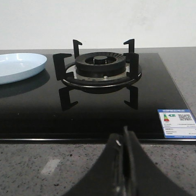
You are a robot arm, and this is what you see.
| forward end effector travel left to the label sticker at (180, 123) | 136 millimeters |
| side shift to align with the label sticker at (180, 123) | 77 millimeters right |
